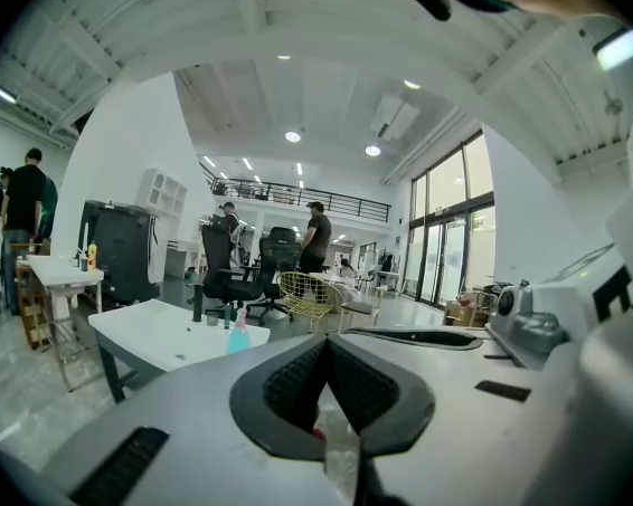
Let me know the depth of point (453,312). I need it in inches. about 82.8 in
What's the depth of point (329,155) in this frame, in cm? about 590.4 cm
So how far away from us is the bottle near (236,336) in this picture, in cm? about 43.2 cm
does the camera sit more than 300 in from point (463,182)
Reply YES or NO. NO
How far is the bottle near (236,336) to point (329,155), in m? about 6.790 m
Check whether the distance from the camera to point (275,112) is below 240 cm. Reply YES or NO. NO
